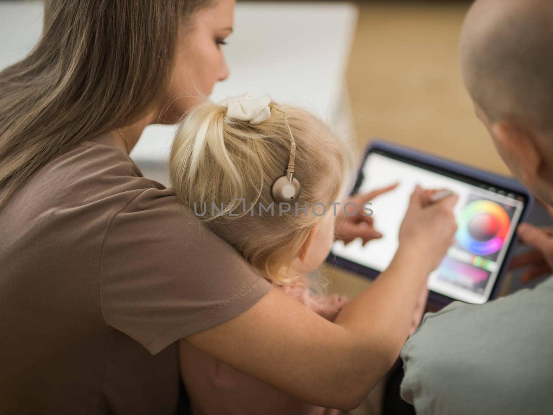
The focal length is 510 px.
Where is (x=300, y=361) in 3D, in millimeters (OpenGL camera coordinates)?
(30, -187, -618)

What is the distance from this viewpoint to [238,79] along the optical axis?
5.13ft

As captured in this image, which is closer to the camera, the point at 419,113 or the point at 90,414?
the point at 90,414

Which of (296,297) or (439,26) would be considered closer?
(296,297)

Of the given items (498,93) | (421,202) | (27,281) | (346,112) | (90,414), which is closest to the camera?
(498,93)

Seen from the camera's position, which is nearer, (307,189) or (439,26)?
(307,189)

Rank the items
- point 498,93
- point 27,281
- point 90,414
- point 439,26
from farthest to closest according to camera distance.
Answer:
1. point 439,26
2. point 90,414
3. point 27,281
4. point 498,93

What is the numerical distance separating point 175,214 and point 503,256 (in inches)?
24.7

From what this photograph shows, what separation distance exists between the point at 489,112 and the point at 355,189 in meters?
0.56

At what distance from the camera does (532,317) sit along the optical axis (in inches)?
18.7

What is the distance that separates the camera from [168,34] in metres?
0.72

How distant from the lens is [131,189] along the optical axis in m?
0.62

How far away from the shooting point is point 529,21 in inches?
18.2

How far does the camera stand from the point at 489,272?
0.93 meters

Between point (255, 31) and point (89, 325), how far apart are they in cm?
139

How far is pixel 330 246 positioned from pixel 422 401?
0.32 m

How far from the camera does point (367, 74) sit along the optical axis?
2.26 meters

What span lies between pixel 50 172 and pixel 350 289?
985 millimetres

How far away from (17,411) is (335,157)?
0.56 metres

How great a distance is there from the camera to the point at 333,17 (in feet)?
5.79

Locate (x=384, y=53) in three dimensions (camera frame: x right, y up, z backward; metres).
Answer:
(0.49, 0.70, -2.33)

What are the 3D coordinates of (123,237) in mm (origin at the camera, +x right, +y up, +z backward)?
(-175, -35, -586)

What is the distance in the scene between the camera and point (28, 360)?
66 cm
